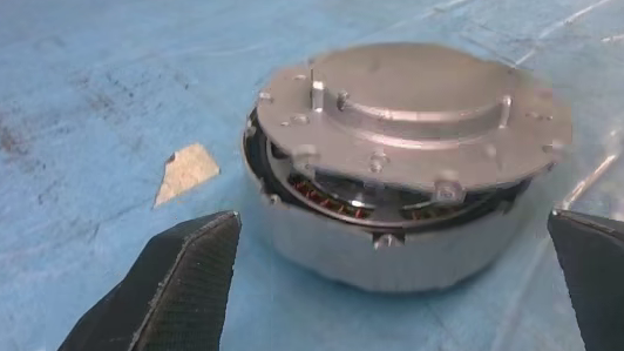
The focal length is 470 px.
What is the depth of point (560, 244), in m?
0.099
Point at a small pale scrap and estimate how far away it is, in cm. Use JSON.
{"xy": [190, 166], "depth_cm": 18.8}
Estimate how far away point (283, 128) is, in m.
0.124
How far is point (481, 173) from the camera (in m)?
0.115
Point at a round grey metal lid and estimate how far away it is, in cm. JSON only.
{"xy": [435, 119], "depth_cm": 12.1}
